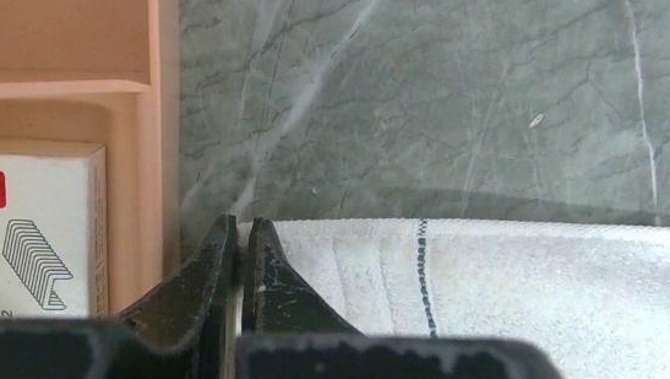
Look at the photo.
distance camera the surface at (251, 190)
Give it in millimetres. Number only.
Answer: 163
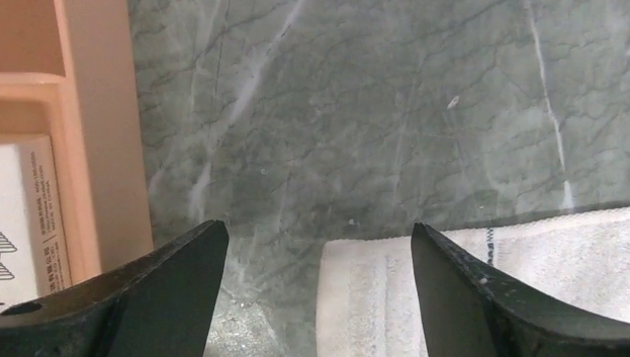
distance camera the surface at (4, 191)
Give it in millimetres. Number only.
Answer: 115
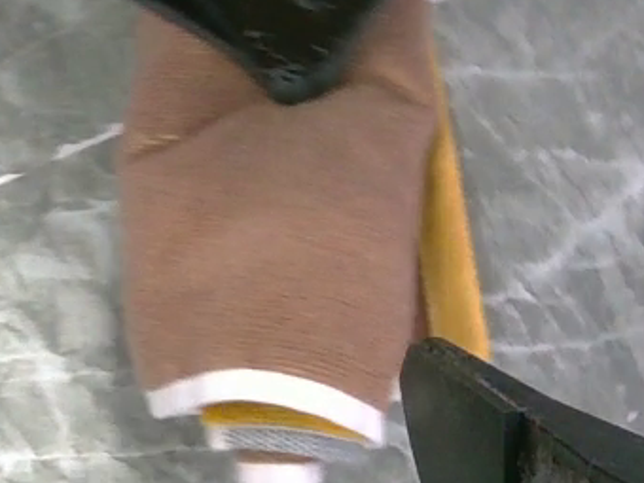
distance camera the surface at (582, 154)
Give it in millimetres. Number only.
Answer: 274
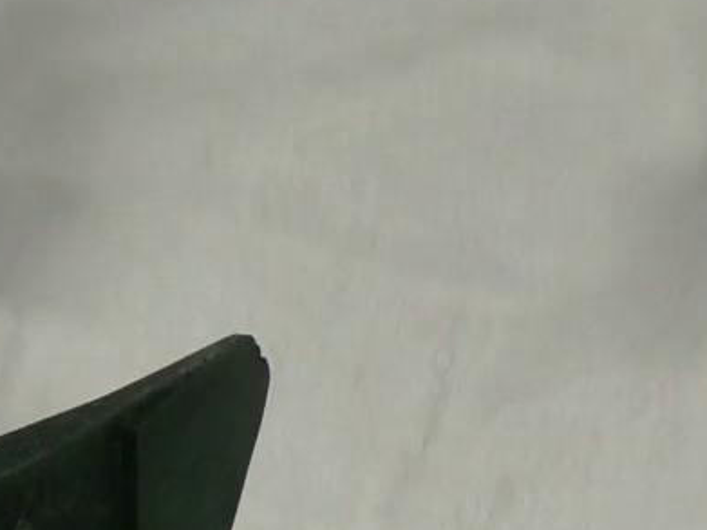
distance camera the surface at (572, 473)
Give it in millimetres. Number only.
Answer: 258
